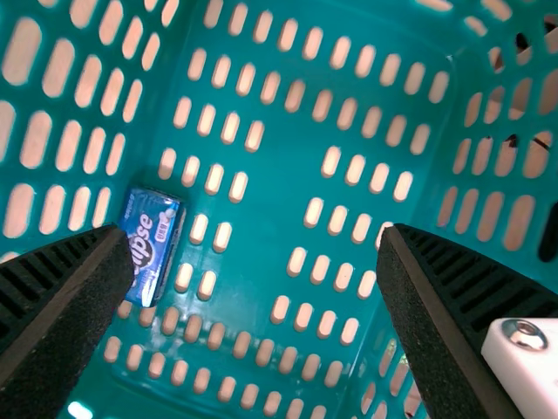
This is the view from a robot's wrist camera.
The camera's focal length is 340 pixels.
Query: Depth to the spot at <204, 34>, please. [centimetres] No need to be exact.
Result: 23
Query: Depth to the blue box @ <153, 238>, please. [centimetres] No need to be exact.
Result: 22
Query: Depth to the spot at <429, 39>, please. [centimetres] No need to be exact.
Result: 23
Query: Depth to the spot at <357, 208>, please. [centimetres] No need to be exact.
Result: 24
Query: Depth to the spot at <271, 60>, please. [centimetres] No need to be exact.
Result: 23
